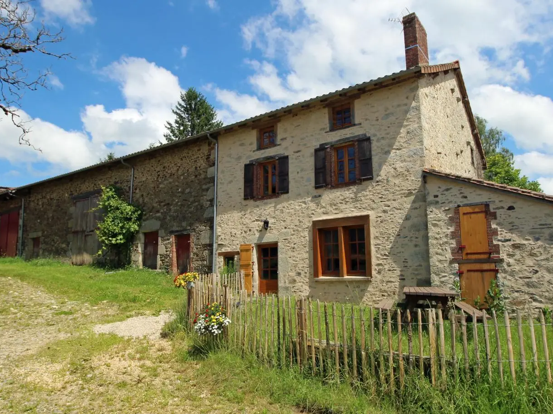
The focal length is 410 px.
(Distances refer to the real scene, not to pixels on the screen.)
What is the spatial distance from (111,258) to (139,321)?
30.7 feet

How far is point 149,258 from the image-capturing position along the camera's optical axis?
1564cm

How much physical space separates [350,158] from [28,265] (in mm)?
14918

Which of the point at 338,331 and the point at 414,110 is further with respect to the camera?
the point at 414,110

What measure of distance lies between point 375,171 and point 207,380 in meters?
7.28

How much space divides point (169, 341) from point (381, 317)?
3.94 metres

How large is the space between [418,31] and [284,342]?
10.6 m

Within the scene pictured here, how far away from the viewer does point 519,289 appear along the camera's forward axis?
8619 millimetres

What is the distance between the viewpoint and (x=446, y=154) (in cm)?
1203

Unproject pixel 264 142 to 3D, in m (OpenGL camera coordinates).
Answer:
(-0.42, 2.14, -13.32)

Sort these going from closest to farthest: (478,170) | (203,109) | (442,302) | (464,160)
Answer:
(442,302) → (464,160) → (478,170) → (203,109)

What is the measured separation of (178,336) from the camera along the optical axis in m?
6.89

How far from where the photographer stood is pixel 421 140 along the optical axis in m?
10.3

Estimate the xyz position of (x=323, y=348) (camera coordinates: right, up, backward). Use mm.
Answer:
(584, -1764, -5087)

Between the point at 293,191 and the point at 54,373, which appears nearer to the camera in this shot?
the point at 54,373

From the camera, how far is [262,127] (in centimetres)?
1332

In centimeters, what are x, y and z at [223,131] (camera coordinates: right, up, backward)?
(-187, 263, -1402)

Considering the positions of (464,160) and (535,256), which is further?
(464,160)

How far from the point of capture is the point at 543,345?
406 cm

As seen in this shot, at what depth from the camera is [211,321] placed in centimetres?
600

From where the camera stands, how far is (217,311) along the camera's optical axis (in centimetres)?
617

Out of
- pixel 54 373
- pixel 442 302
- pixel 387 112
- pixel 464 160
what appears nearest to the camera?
pixel 54 373

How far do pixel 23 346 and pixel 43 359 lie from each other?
0.88 meters
